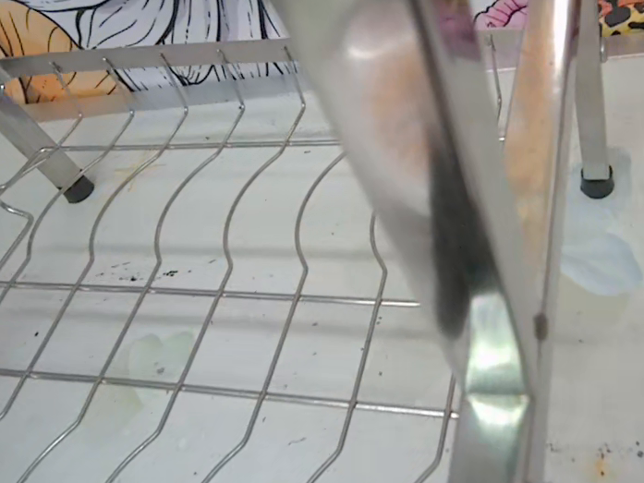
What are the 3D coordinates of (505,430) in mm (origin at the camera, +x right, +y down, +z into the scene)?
(25, 24, 84)

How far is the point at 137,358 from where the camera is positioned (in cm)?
33.2

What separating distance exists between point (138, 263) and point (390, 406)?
170mm

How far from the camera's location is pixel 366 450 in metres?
0.262

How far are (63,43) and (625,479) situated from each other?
0.447m

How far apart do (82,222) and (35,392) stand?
0.101m

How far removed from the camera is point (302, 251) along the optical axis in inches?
12.99

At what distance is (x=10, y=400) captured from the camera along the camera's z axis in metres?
0.348

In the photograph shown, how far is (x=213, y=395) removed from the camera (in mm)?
303

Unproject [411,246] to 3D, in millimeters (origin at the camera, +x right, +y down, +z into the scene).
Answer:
(11, 1, 74)

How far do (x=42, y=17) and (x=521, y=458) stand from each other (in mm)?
476

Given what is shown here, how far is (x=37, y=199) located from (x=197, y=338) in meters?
0.176

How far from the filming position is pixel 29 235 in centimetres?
42.2

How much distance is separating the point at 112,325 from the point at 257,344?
84 mm

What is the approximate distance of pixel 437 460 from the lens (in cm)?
24.8

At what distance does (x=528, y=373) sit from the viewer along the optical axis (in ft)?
0.276

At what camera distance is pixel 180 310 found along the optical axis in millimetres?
339

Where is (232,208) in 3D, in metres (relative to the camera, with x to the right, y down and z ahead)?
(-0.044, -0.018, 0.366)
